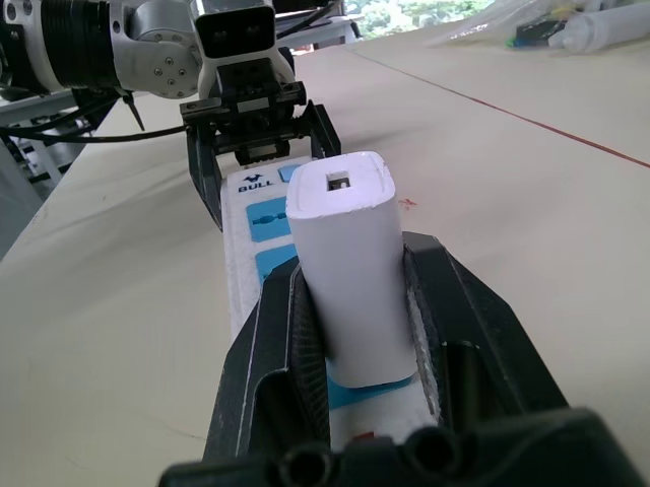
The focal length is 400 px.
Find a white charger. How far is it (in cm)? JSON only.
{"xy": [341, 200], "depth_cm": 7.7}
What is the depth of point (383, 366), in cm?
8.6
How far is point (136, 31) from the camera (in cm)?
25.3
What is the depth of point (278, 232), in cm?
14.7
